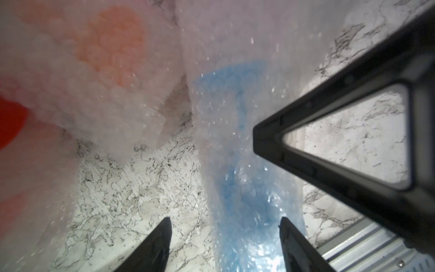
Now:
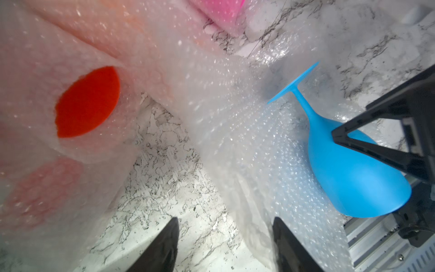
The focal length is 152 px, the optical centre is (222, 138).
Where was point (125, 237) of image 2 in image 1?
[90, 254]
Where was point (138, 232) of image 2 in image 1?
[103, 249]
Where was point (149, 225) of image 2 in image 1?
[114, 242]
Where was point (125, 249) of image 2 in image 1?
[93, 265]
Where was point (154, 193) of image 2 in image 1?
[114, 210]
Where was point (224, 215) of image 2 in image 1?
[198, 229]
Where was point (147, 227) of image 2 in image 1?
[112, 244]
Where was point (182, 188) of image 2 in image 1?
[146, 203]
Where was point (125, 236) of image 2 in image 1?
[90, 253]
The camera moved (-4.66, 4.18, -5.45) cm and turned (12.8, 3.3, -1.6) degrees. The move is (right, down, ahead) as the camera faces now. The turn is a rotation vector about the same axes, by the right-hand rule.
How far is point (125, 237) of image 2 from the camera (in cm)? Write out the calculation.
In image 1: (90, 254)
Lens distortion: small, but non-square pixels can throw off triangulation
Depth ≈ 19.2 cm
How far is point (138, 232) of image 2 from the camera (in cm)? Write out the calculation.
In image 1: (103, 249)
Lens distortion: small, but non-square pixels can throw off triangulation
Depth ≈ 19.5 cm
